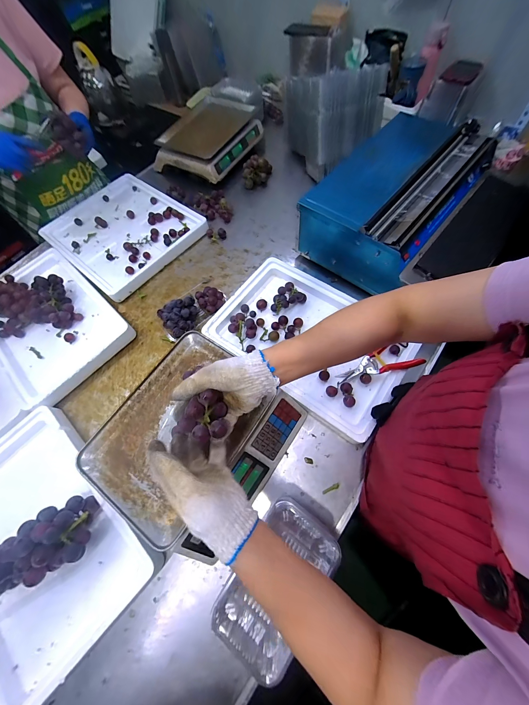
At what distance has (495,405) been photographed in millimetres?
218

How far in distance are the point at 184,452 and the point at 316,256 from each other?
24.01 inches

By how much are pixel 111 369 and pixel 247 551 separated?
0.58 meters

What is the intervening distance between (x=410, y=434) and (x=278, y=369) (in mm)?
190

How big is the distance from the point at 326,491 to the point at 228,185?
102.9 centimetres

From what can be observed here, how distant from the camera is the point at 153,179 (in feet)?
3.54

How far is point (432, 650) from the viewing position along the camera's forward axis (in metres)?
0.25

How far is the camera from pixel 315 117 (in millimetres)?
747

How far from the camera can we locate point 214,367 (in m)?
0.32

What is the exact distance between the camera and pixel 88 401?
0.63 meters

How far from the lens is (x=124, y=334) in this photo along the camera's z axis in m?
0.67

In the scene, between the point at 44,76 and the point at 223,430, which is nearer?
the point at 223,430

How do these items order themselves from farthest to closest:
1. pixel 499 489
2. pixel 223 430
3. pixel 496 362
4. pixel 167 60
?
1. pixel 167 60
2. pixel 223 430
3. pixel 496 362
4. pixel 499 489

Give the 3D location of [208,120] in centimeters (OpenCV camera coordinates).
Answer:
(-19.6, -81.4, 88.9)

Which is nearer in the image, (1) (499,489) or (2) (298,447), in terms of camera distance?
(1) (499,489)

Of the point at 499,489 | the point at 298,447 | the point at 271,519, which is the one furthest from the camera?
the point at 298,447

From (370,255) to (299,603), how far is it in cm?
61.5

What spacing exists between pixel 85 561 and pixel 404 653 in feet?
1.82

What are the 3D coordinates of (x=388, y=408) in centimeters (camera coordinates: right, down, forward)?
(24.0, 10.8, 48.9)

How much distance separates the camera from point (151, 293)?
30.37 inches

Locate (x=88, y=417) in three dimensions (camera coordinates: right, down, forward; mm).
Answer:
(-429, 158, 617)

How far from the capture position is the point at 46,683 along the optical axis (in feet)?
1.33

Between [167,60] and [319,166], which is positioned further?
[167,60]
